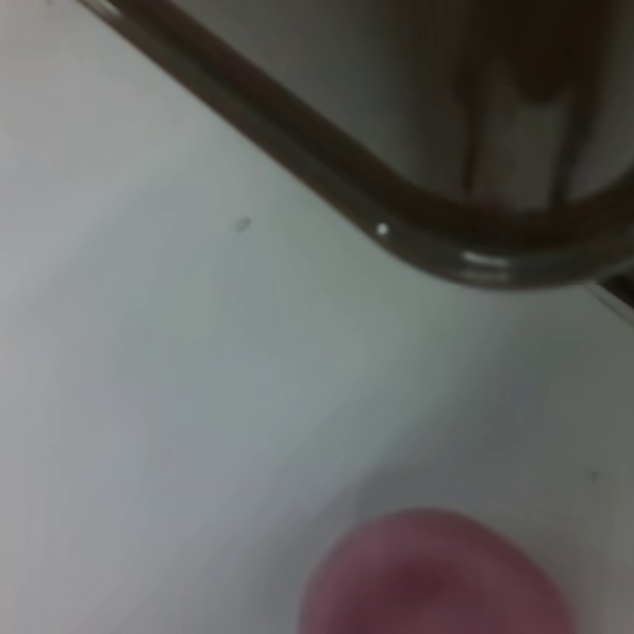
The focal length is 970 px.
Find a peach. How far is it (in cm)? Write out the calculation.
Position in the image: (440, 578)
Edge pixels: (315, 571), (544, 571)
Span in the image = 544 - 315 = 229 px
Actual span ≈ 6.1 cm
Depth = focal length · actual span / span in the image = 970 · 6.1 / 229 = 25.8 cm
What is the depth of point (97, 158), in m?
0.329
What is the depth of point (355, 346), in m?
0.291
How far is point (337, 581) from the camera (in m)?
0.267
